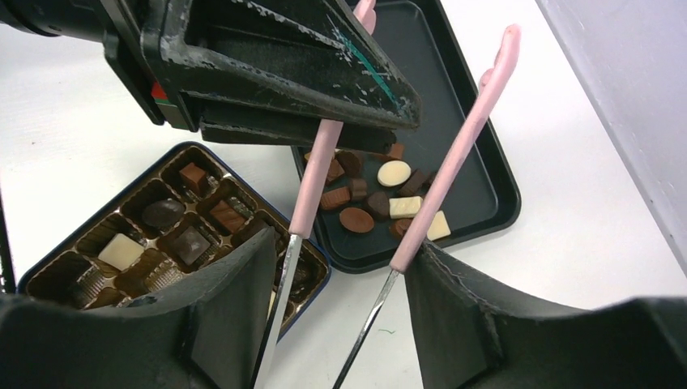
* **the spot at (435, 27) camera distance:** 0.462 m
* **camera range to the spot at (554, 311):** 0.061 m
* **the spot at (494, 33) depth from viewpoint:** 0.492 m
